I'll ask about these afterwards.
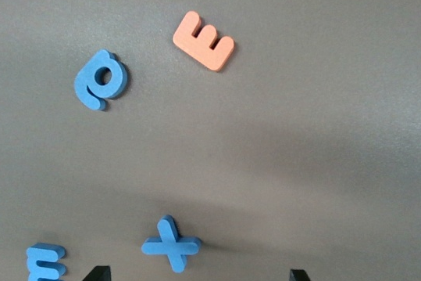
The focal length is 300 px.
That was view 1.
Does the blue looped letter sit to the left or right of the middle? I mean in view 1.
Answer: left
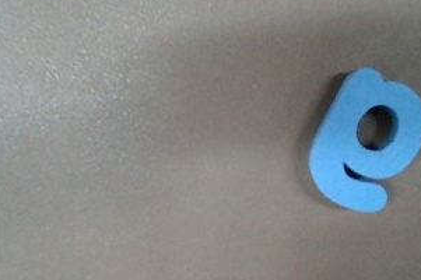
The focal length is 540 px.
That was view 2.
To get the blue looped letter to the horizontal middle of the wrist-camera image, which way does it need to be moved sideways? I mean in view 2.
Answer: left
